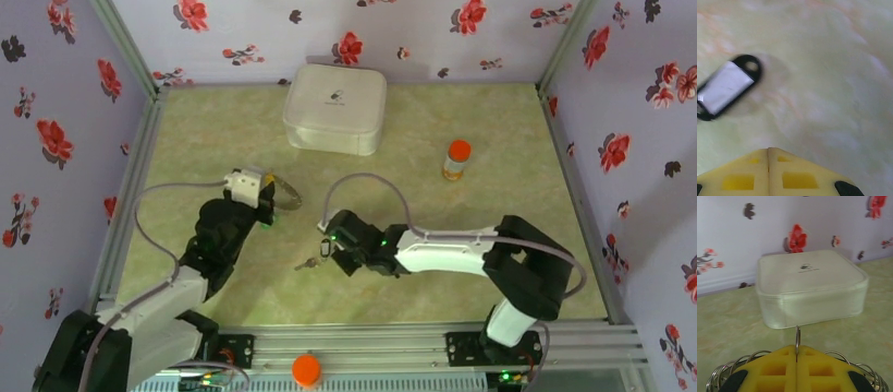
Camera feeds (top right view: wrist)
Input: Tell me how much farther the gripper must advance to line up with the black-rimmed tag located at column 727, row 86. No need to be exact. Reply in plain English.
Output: The black-rimmed tag located at column 727, row 86 lies ahead of the gripper tips, along the gripper axis, by 5cm.
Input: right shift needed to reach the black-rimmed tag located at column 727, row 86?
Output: no
